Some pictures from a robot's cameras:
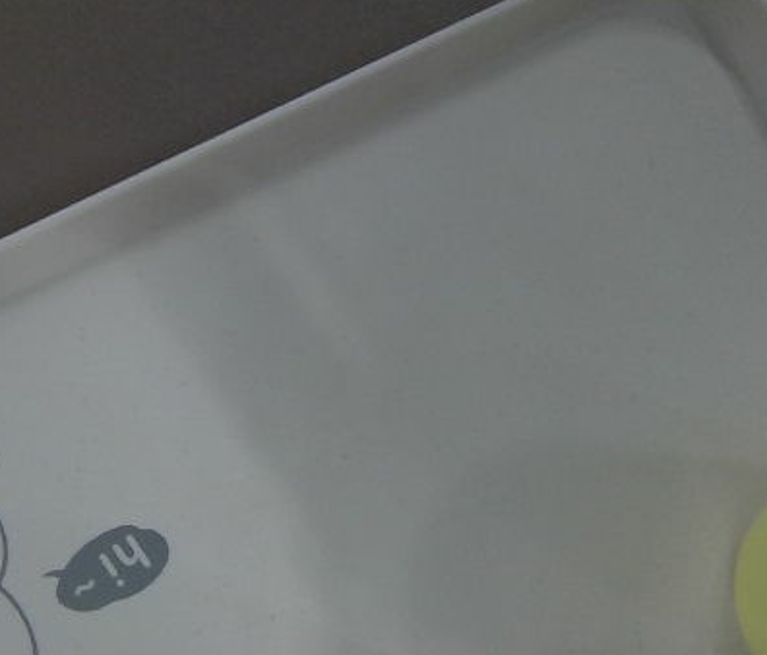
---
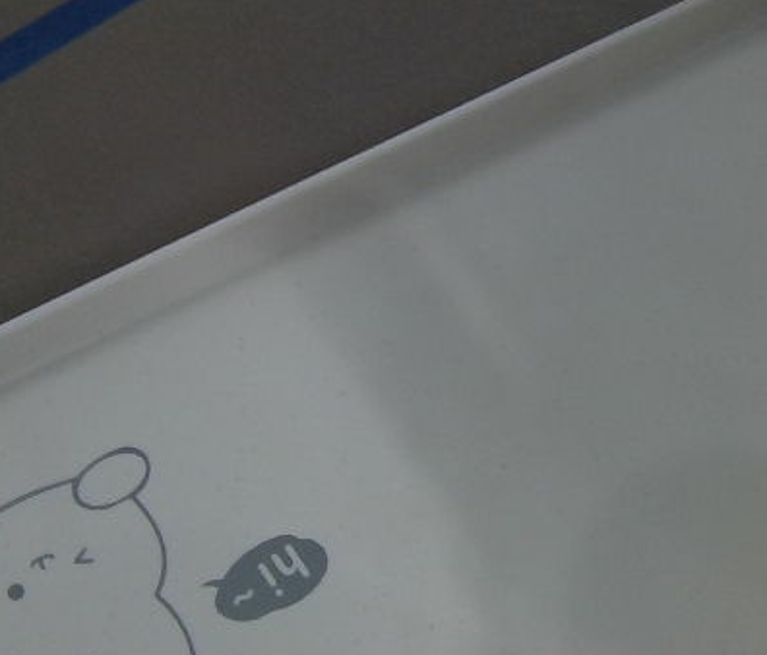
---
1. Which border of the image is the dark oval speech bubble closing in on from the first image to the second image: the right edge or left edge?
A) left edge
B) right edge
B
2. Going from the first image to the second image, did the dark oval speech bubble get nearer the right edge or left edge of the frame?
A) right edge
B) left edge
A
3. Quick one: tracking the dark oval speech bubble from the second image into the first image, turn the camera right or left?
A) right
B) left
B
